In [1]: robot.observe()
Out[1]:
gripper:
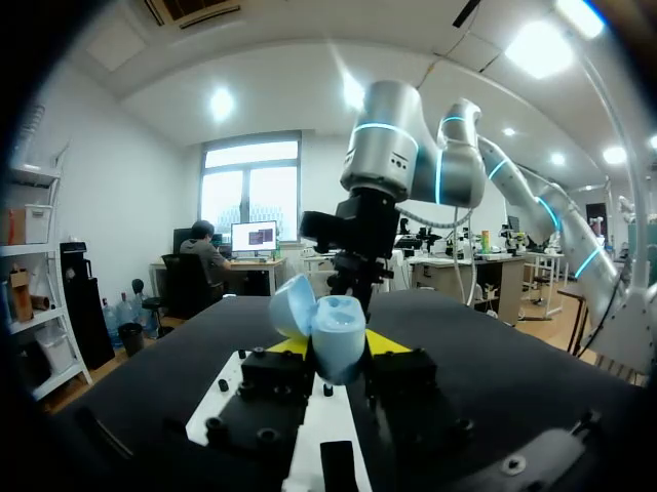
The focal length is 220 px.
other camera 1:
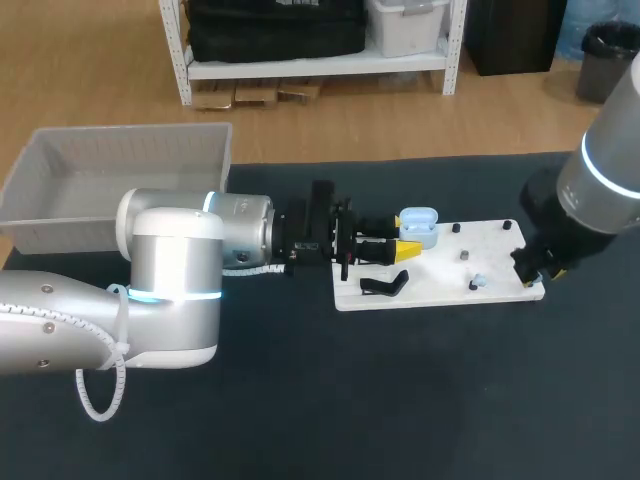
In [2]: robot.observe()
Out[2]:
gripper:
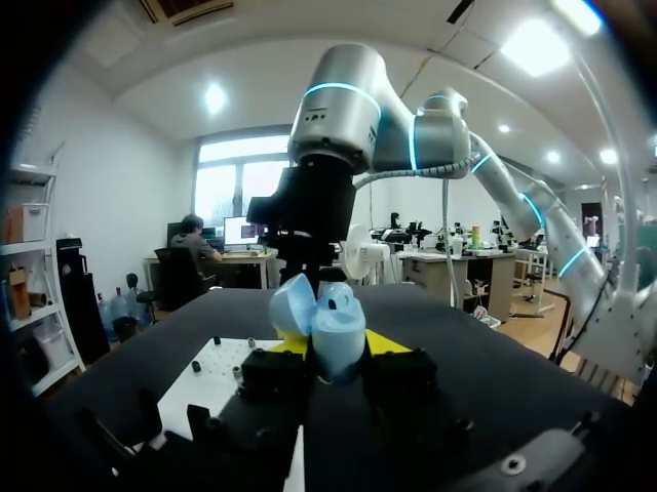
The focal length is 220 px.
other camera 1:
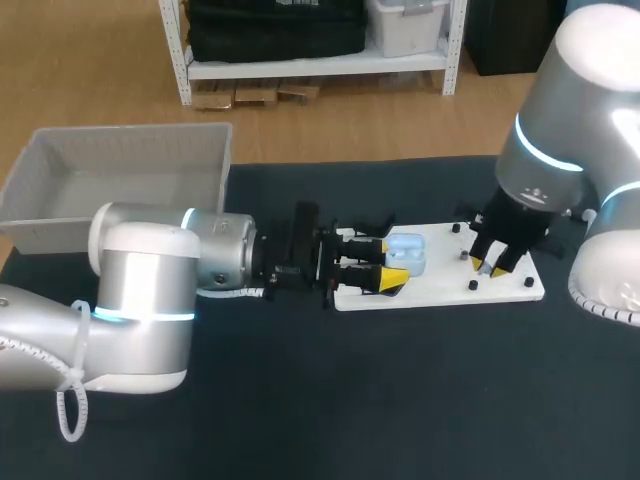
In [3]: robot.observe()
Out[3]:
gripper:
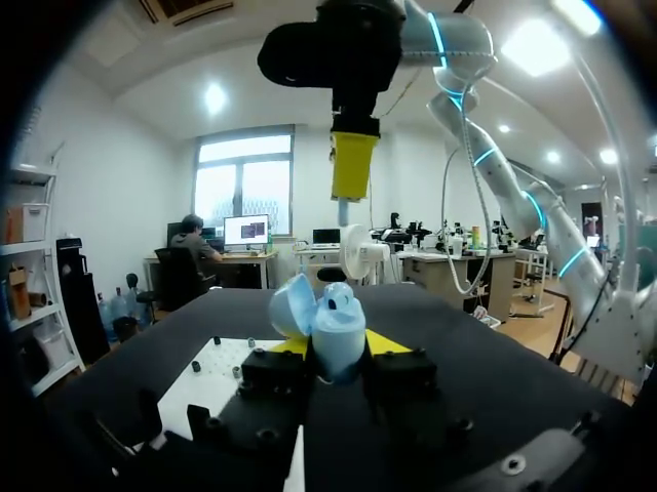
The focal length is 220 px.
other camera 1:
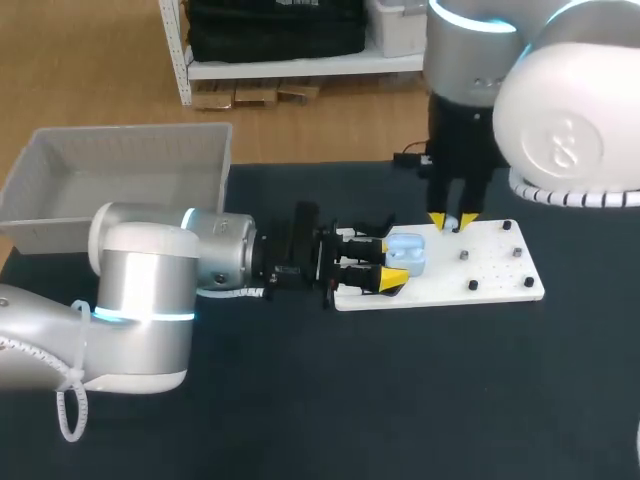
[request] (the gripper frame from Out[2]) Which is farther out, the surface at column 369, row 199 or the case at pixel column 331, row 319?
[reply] The surface at column 369, row 199.
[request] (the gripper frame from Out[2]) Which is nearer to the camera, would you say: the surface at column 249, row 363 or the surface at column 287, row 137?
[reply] The surface at column 249, row 363.
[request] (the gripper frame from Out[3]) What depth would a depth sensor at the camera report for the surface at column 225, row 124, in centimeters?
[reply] Approximately 226.2 cm.
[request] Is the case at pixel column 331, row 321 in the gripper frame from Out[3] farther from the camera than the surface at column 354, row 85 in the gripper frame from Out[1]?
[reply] No.
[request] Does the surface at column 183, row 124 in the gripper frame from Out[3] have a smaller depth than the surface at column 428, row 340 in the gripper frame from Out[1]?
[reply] No.
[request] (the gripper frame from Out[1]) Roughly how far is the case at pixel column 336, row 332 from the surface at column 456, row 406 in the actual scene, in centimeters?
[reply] Approximately 18.3 cm.
